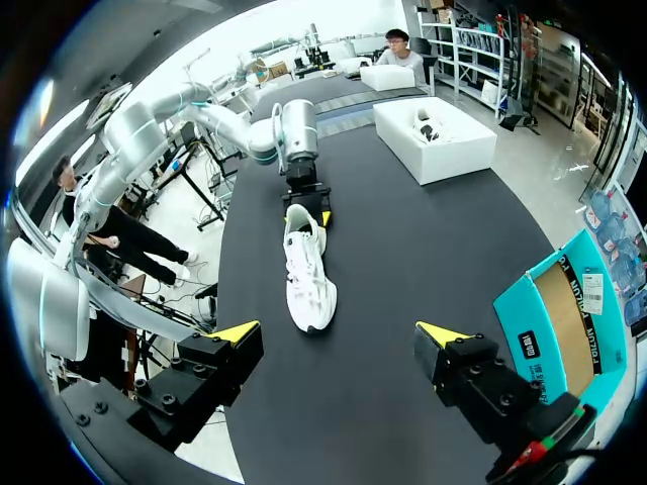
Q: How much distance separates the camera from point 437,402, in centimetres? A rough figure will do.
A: 30 centimetres
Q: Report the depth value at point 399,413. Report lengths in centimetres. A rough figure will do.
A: 31 centimetres
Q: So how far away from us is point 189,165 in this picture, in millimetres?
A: 3470 millimetres
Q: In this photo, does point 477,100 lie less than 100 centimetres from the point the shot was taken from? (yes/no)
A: No
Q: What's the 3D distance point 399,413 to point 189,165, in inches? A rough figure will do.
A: 199 inches
